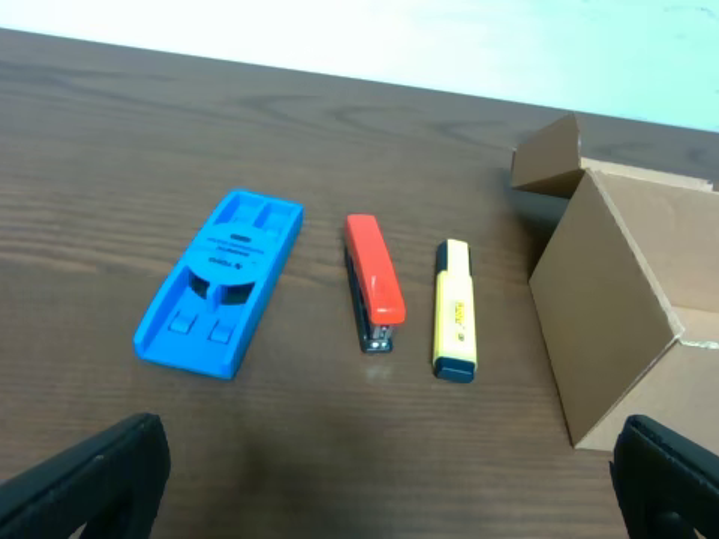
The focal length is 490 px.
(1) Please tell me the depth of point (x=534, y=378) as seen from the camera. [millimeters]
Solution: Depth: 292 mm.
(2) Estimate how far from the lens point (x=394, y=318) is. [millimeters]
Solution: 265 mm, roughly.
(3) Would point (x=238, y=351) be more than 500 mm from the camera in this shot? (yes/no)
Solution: no
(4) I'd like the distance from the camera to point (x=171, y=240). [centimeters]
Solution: 33.4 cm from the camera.
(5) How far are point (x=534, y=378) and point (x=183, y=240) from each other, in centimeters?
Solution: Straight line: 24.5 cm.
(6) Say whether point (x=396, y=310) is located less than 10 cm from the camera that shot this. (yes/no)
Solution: no
